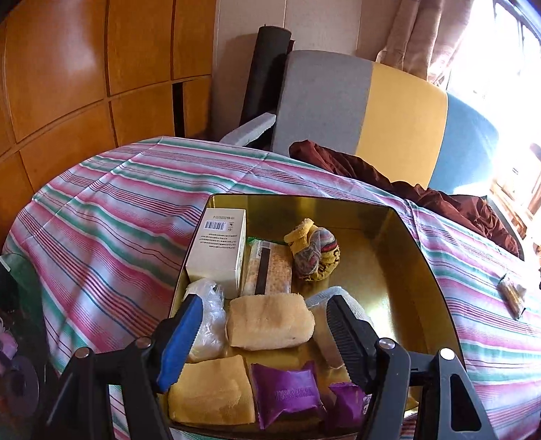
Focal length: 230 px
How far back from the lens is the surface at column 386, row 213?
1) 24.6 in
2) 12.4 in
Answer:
2
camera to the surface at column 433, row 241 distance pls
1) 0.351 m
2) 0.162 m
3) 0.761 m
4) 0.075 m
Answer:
1
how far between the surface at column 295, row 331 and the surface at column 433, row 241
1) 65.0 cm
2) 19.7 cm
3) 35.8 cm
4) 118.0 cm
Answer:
3
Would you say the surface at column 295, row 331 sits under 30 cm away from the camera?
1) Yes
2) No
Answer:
1
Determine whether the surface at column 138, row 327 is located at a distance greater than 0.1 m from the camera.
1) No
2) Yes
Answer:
2
